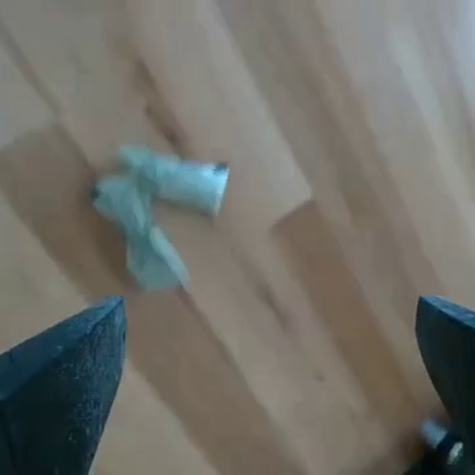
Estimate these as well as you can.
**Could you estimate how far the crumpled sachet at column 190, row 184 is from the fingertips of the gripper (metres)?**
0.120 m away.

